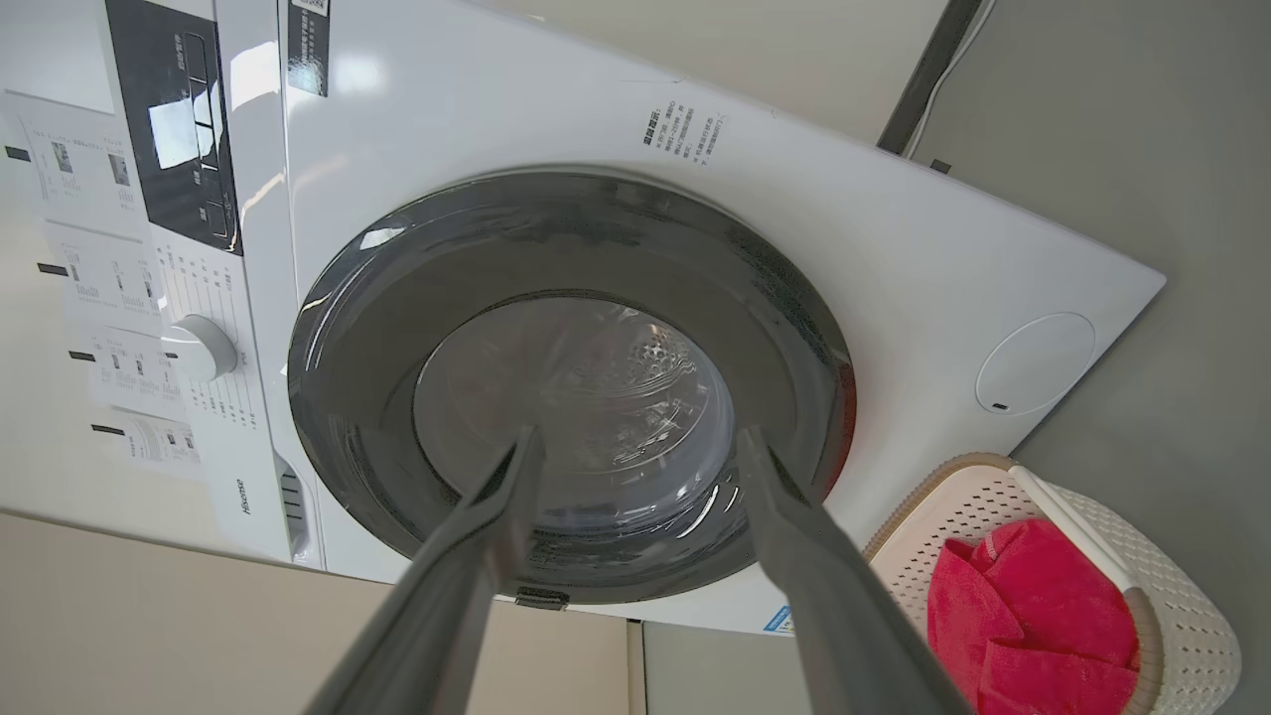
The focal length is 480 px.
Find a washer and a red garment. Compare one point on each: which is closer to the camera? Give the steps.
Washer: at (536, 236), depth ≈ 30.9 cm
Red garment: at (1030, 624), depth ≈ 38.4 cm
Depths: 30.9 < 38.4
Closer to the camera: washer
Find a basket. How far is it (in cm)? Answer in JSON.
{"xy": [981, 493], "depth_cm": 43.4}
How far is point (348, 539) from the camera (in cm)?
54.1
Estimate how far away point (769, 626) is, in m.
0.669
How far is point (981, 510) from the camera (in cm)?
44.6
